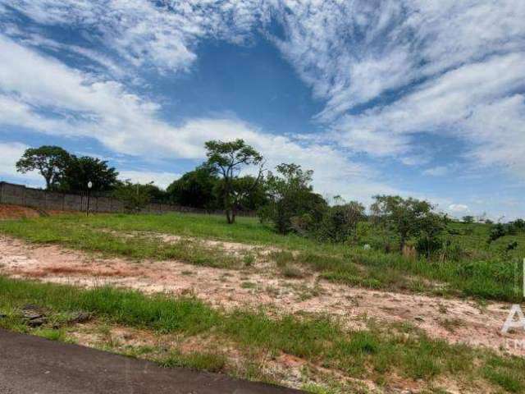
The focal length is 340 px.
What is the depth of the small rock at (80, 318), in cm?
426.2
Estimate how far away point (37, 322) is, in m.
3.993
